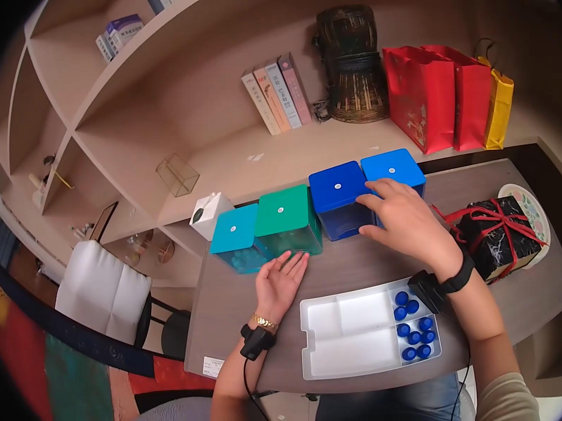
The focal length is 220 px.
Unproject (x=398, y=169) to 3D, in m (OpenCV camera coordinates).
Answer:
(0.247, -0.087, 0.404)

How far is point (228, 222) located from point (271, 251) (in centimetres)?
13.2

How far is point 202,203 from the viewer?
63.1cm

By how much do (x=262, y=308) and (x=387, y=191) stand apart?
0.32 m

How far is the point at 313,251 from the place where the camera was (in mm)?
500

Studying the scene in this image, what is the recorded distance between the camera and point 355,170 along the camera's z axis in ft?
1.49

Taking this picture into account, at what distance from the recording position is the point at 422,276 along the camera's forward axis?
0.25 meters

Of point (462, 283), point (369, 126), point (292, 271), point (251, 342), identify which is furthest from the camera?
point (369, 126)

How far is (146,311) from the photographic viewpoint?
698 millimetres

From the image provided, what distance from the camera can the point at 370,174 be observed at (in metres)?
0.43

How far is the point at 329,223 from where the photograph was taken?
0.52m

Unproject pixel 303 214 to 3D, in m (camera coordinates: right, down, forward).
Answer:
(0.046, 0.009, 0.438)

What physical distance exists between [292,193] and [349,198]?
129 millimetres

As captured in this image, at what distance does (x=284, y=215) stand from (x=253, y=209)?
0.09 meters

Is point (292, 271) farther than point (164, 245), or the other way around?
point (164, 245)

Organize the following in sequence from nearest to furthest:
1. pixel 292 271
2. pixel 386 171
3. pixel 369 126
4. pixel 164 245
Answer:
pixel 386 171 < pixel 292 271 < pixel 369 126 < pixel 164 245

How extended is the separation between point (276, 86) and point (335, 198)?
0.47 m

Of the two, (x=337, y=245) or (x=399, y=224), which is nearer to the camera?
(x=399, y=224)

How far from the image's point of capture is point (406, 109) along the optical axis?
1.545 feet

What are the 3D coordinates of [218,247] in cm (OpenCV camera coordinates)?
(-14.4, 8.3, 47.5)

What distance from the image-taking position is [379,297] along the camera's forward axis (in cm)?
37.3

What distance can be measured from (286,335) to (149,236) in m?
1.24

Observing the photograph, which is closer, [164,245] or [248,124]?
[248,124]
